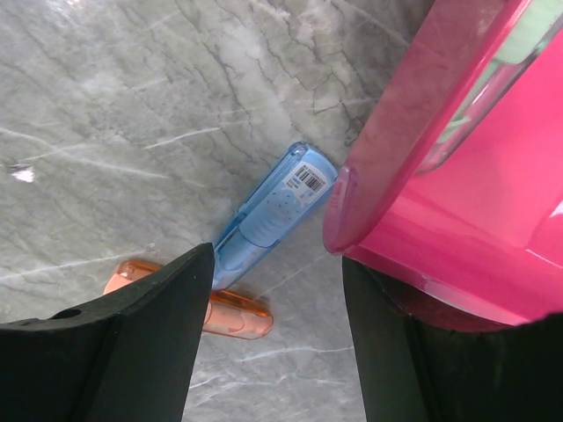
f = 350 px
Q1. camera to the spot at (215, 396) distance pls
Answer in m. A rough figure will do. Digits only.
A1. 0.22

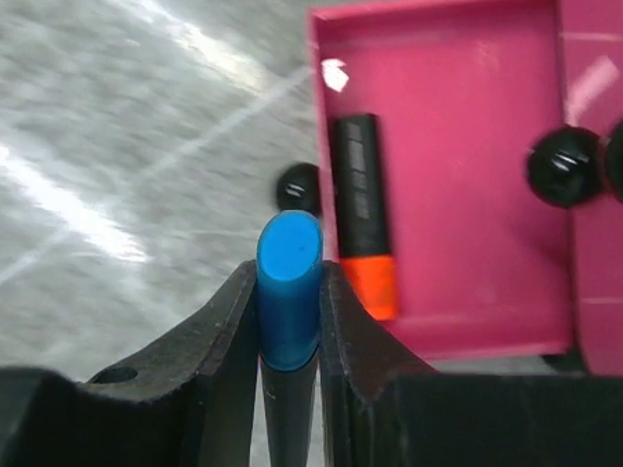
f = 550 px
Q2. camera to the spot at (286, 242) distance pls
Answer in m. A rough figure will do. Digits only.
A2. 0.13

